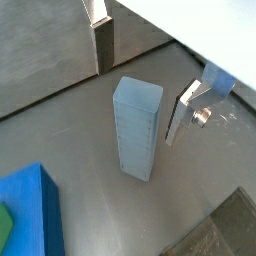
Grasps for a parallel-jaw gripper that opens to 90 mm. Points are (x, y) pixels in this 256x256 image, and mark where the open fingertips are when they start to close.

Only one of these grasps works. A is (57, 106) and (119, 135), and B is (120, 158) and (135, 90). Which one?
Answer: B

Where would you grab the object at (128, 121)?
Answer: [[105, 144], [169, 109]]

